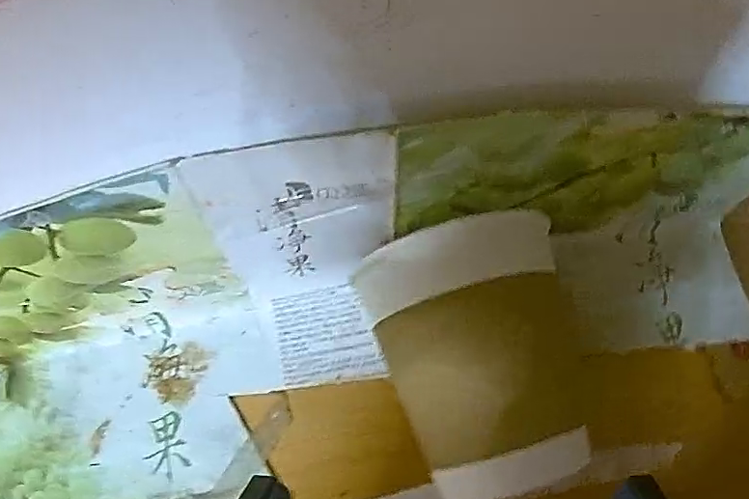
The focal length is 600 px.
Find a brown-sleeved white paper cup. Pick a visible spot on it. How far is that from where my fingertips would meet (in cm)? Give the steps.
Where the fingertips would meet: pixel (445, 488), depth ≈ 13.1 cm
Brown-sleeved white paper cup: pixel (469, 309), depth ≈ 17.7 cm
Forward = object depth - fingertip depth = 17.7 - 13.1 = 4.6 cm
Right of the fingertips ≈ 0.7 cm
Down from the fingertips ≈ -4.2 cm
Total distance = √(forward² + right² + down²) = √(4.6² + 0.7² + (-4.2)²) = 6.3 cm
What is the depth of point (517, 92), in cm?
14.7
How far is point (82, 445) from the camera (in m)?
0.211
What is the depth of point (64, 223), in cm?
14.3
